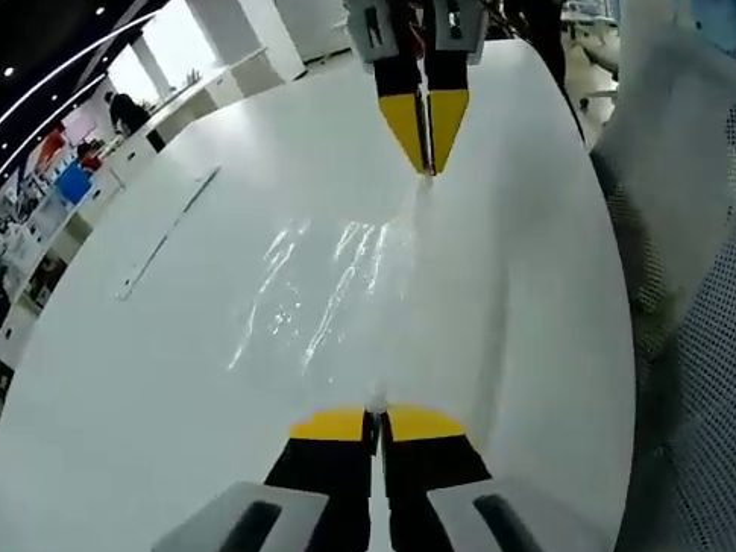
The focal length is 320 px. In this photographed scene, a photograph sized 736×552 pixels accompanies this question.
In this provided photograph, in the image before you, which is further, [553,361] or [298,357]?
[298,357]

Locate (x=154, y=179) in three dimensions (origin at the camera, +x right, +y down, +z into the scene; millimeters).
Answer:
(-601, -258, 722)

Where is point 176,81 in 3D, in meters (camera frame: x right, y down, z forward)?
(-3.251, -3.210, 3.938)

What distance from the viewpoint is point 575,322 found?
173 millimetres

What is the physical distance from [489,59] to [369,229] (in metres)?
0.47

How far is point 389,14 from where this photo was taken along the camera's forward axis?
0.13 m

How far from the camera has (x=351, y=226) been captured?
0.983 feet

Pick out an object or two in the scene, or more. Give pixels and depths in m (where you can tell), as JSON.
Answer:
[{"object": "white table", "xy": [135, 407], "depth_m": 0.248}, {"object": "clear plastic zip bag", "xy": [320, 288]}]

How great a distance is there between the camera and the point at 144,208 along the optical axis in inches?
23.29

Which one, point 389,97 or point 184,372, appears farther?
point 184,372

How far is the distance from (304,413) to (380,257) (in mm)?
137

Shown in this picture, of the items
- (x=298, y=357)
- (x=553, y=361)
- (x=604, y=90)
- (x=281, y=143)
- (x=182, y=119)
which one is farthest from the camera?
(x=182, y=119)

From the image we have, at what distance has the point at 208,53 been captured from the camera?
11.493 feet

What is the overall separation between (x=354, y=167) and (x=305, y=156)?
4.07 inches

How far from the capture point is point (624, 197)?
217 mm

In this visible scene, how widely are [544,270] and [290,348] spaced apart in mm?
196

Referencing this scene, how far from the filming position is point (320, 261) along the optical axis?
28.4cm

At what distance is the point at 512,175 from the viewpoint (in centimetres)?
27.0
